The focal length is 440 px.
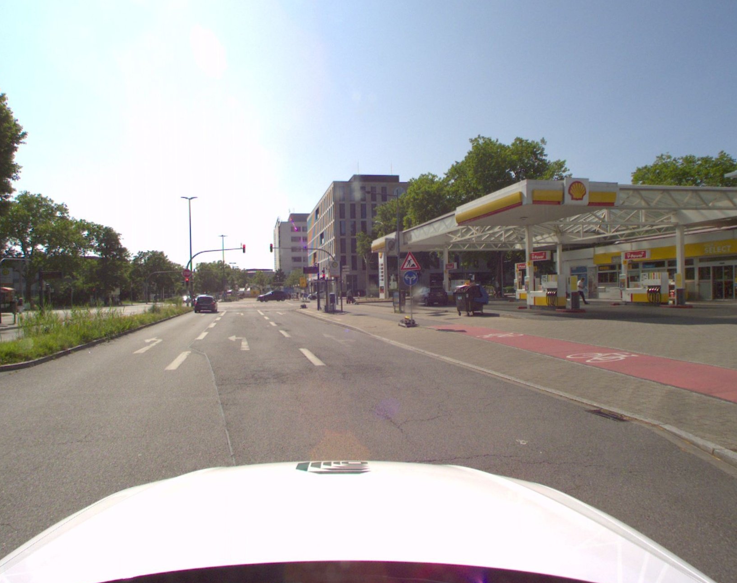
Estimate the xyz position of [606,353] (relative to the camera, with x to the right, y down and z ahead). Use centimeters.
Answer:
(505, 132, 1004)

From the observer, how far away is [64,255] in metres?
66.9

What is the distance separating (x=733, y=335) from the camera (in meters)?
12.1

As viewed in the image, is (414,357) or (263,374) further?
(414,357)

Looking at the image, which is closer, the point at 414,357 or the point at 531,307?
the point at 414,357

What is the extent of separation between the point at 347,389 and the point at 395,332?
984 cm

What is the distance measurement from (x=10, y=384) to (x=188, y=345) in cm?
588

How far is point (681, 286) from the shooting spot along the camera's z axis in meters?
25.9

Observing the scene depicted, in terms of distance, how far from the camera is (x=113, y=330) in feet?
50.0

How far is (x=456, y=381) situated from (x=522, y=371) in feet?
5.37

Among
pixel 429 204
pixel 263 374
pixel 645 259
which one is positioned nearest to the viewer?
pixel 263 374

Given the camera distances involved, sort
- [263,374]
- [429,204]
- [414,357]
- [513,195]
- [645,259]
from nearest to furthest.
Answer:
[263,374] < [414,357] < [513,195] < [645,259] < [429,204]

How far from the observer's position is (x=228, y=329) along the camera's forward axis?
19156 mm

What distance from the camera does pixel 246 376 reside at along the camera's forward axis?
26.1ft

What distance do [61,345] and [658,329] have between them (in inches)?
645

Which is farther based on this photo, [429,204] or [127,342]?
[429,204]

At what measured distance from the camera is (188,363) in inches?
365

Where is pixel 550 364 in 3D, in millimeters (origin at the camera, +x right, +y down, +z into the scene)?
(3595, 1453, 9271)

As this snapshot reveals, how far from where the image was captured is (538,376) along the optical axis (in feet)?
26.6

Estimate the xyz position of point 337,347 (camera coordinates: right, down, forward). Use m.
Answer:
(-0.97, 1.58, 12.41)

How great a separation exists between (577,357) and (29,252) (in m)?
80.3

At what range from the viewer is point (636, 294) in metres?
28.3

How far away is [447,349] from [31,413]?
363 inches
